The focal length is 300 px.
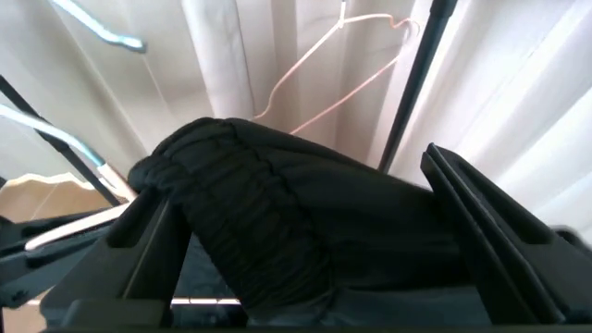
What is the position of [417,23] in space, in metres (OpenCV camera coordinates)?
(0.225, -0.268, 0.536)

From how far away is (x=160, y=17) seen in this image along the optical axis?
25.80 inches

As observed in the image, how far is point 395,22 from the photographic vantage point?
0.548 metres

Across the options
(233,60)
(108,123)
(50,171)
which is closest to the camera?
(233,60)

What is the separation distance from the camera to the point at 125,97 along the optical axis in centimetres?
89.1

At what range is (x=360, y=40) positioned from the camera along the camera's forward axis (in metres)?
0.608

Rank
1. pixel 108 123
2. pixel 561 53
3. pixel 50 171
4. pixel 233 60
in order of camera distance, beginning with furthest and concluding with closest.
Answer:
pixel 50 171
pixel 108 123
pixel 233 60
pixel 561 53

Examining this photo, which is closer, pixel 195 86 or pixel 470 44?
pixel 470 44

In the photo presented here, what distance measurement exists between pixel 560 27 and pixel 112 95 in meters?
1.096

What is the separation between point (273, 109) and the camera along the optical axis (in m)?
0.853

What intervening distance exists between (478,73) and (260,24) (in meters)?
0.483

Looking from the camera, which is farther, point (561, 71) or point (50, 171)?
point (50, 171)

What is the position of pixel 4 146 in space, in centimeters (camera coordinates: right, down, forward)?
(-128.1, -10.3, 127.4)

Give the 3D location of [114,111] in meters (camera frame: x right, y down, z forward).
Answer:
(-0.595, -0.192, 0.960)

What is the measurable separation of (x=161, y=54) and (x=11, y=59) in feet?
1.567

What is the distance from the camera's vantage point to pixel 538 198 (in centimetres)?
93.6

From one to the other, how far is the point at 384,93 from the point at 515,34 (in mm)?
260

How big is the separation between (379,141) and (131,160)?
963mm

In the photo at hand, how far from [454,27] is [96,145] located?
124.1cm

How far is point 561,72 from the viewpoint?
58.0 cm

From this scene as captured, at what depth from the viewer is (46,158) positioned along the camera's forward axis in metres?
1.309

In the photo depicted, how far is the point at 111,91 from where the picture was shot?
871 millimetres
